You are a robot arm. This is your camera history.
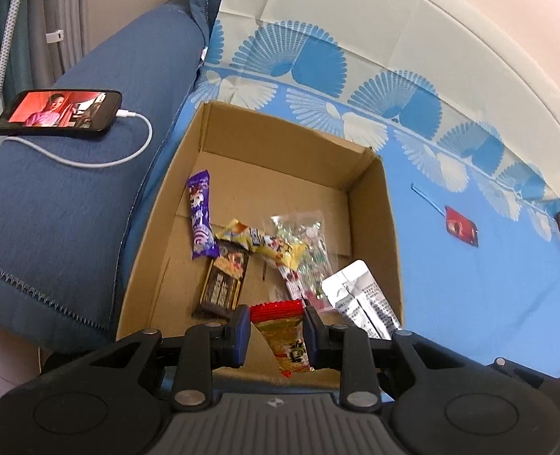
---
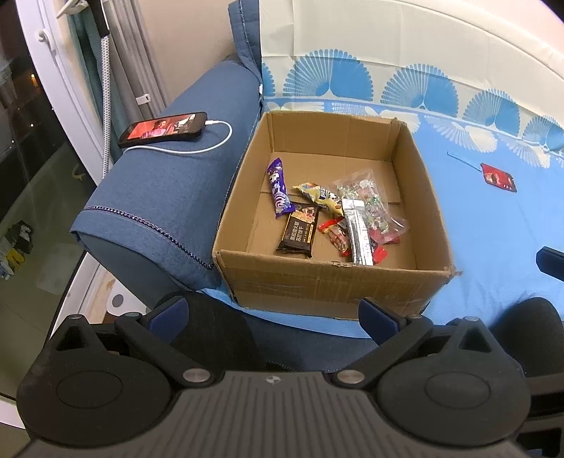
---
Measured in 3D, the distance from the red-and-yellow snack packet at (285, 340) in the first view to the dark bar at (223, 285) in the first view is 8.3 inches.
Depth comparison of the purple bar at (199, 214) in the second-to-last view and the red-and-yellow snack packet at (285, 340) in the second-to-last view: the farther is the purple bar.
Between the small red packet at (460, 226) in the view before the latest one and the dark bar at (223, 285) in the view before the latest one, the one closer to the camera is the dark bar.
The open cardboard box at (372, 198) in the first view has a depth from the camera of 16.9 inches.
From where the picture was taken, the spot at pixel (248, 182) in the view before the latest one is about 18.0 inches away.
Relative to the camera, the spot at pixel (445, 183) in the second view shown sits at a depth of 19.9 inches.
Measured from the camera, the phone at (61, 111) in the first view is 9.6 inches away.
